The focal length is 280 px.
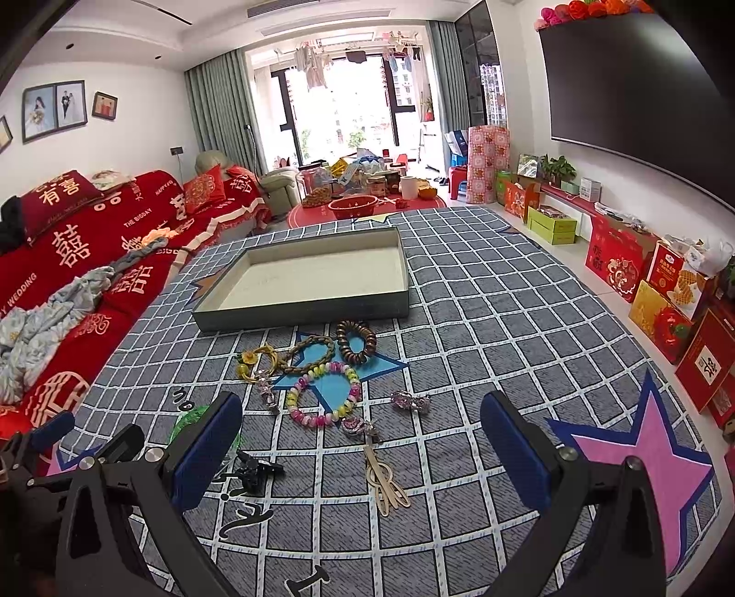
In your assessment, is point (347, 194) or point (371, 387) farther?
point (347, 194)

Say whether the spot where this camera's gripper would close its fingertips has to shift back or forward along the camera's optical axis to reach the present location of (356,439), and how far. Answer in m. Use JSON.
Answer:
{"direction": "forward", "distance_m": 0.077}

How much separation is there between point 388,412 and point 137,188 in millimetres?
2293

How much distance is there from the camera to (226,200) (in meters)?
1.905

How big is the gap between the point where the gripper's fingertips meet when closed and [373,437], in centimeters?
9.8

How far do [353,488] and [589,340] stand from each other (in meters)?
0.281

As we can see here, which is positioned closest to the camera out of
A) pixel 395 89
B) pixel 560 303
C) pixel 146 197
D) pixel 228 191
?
pixel 560 303

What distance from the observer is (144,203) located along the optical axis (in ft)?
4.952

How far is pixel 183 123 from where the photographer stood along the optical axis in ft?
7.490

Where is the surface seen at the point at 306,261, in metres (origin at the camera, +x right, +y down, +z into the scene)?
(-0.092, -0.091, 0.479)

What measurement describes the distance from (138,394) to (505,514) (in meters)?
0.405

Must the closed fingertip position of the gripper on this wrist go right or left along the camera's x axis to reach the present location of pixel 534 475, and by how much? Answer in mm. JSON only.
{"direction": "right", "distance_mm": 48}

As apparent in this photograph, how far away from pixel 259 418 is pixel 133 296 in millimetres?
1030

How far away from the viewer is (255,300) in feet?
1.303

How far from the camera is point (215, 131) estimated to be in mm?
2620

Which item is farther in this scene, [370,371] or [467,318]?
[467,318]

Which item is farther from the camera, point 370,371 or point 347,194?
point 347,194

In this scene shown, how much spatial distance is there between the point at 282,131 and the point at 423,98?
2.366 m

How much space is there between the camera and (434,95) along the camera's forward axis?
2656mm

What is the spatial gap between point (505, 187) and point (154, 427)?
8.967 ft

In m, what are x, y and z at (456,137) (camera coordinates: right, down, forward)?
(1.074, -1.967, 2.570)

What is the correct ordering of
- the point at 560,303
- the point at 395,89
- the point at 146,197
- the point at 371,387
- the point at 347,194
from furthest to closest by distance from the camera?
the point at 395,89, the point at 146,197, the point at 347,194, the point at 560,303, the point at 371,387

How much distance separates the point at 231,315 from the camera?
13.05 inches

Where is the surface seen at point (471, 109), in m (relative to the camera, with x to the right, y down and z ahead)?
(1.324, -2.427, 2.528)

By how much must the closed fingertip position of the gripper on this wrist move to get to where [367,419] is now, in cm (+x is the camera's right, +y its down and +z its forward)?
(0.5, 5.0, 9.2)

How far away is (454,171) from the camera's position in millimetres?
2470

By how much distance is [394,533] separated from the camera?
0.461 ft
